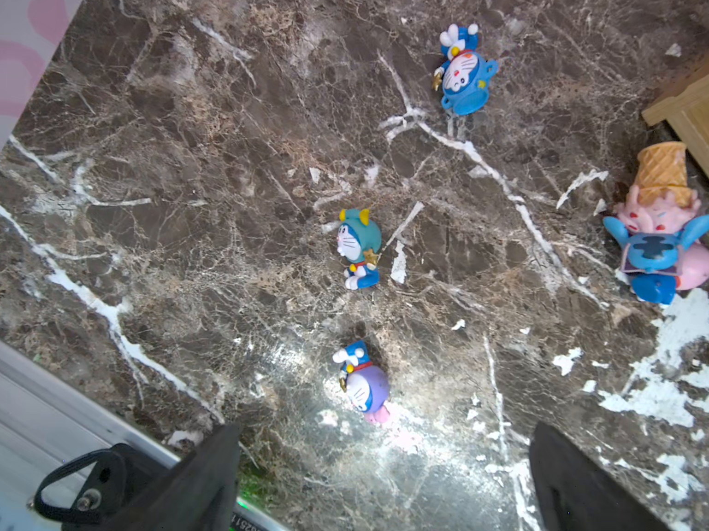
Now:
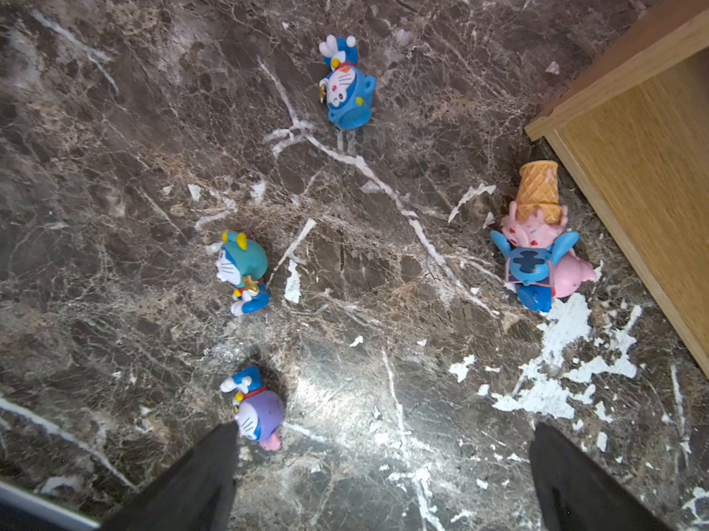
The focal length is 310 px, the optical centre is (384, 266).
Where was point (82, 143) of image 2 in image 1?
[223, 130]
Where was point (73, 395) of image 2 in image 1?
[199, 357]
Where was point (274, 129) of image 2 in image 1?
[388, 117]
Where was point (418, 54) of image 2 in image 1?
[531, 42]
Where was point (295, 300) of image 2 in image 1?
[401, 280]
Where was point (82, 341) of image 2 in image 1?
[211, 308]
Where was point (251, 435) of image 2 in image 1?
[362, 405]
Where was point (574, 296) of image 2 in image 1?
[695, 291]
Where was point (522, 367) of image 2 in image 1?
[633, 365]
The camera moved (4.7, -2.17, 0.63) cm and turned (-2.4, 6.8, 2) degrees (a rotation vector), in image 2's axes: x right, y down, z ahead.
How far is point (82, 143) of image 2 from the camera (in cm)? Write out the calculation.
In image 1: (223, 130)
Lens distortion: small, but non-square pixels can throw off triangulation
Depth ≈ 19.3 cm
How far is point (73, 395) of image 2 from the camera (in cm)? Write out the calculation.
In image 1: (199, 357)
Lens distortion: small, but non-square pixels can throw off triangulation
Depth ≈ 20.2 cm
